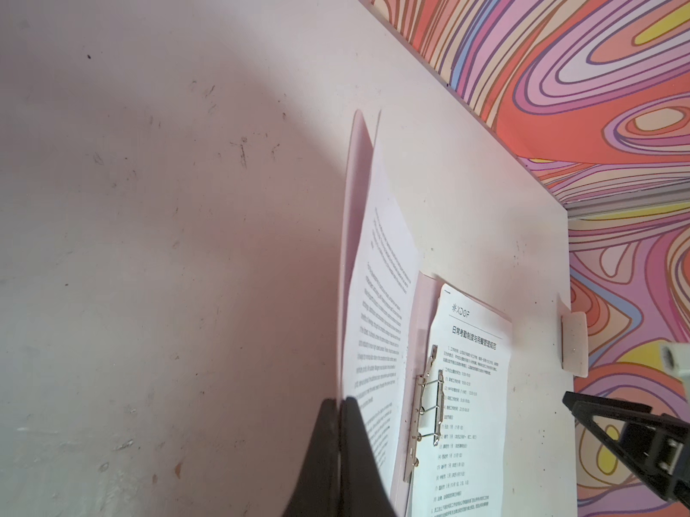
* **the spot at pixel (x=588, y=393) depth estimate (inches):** 27.5
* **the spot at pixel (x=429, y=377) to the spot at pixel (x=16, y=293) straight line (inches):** 13.6
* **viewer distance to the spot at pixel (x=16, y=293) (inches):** 5.3
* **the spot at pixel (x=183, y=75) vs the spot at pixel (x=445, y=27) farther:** spot at pixel (x=445, y=27)
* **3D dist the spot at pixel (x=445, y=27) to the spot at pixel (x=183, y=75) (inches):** 13.3
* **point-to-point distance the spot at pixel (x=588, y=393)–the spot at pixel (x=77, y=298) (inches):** 36.8
